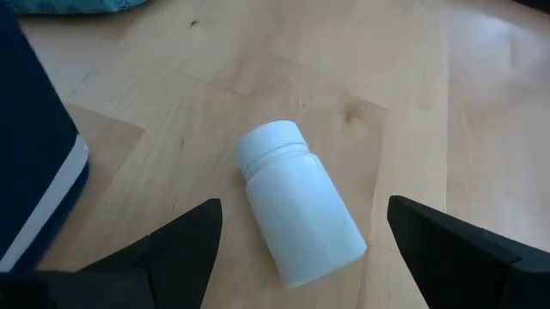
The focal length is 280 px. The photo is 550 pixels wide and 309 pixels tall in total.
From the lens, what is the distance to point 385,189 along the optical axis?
157 millimetres

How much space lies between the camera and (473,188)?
0.167 meters

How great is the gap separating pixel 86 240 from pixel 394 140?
172 millimetres

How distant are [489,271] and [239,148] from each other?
0.326 ft

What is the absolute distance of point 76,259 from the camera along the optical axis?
0.119m

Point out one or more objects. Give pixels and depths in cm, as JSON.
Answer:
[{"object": "white bottle", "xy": [300, 206], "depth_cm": 11.3}]

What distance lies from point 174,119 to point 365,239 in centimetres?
12.1

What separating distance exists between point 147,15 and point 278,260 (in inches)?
6.86

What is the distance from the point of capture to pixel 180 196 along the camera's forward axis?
0.450 ft

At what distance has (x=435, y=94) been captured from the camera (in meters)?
0.194

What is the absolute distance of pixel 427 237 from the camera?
0.272 ft

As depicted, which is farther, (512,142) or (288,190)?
(512,142)

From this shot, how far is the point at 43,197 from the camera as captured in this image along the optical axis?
0.098 meters

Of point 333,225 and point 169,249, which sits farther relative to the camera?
point 333,225

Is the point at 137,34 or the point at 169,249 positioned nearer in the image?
the point at 169,249

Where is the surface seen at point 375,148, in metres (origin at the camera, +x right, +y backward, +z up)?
(0.059, -0.167, 0.006)

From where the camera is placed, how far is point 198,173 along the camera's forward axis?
0.144 meters

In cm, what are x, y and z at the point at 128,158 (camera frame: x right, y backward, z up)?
(-7.6, -14.1, 0.0)
